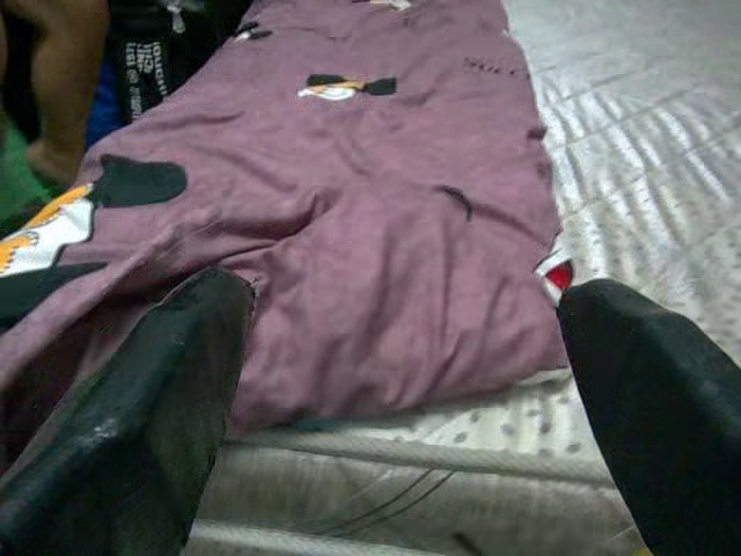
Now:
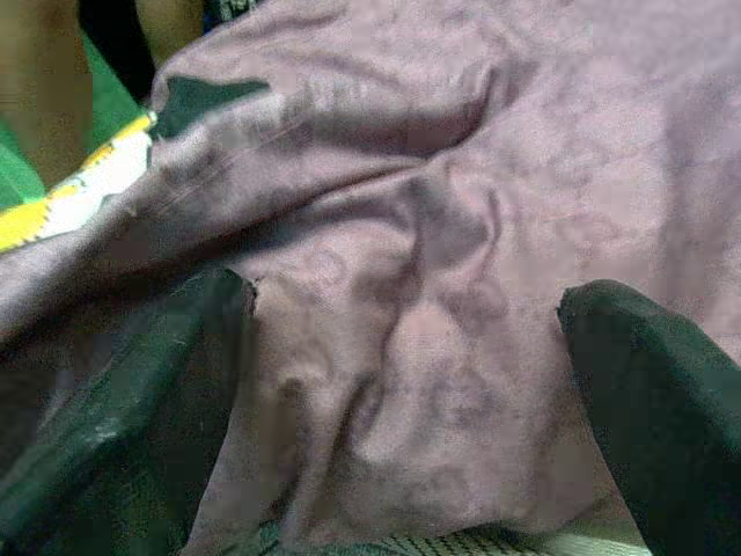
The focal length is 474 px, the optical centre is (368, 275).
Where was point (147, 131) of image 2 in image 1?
[88, 197]
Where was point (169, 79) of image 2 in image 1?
[102, 155]
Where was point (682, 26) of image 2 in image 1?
[447, 160]
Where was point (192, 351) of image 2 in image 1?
on the gripper
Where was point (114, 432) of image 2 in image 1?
on the gripper
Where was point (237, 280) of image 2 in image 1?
on the gripper
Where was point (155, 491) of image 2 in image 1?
on the gripper
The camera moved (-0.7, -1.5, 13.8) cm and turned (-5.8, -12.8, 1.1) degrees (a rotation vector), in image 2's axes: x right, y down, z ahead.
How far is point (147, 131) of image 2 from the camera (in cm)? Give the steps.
In image 1: (88, 197)
Lens distortion: small
With the camera's turn undone = (88, 197) rotated by (5.8, 12.8, -1.1) degrees = (210, 161)
Parallax in x = 210 - 147 = 63 px
Pixels from centre = 210 - 368 = -158 px
Depth = (focal length * move right - pixels from centre * move ahead) / parallax = (474 * (-0.7) - (-158) * 13.8) / 63 = (-331.8 - (-2180.4)) / 63 = 1848.6 / 63 = 29.3 cm
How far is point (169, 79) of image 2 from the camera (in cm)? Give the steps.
In image 1: (102, 155)
Lens distortion: small
With the camera's turn undone = (102, 155) rotated by (5.8, 12.8, -1.1) degrees = (220, 120)
Parallax in x = 220 - 169 = 51 px
Pixels from centre = 220 - 368 = -148 px
Depth = (focal length * move right - pixels from centre * move ahead) / parallax = (474 * (-0.7) - (-148) * 13.8) / 51 = (-331.8 - (-2042.4)) / 51 = 1710.6 / 51 = 33.5 cm
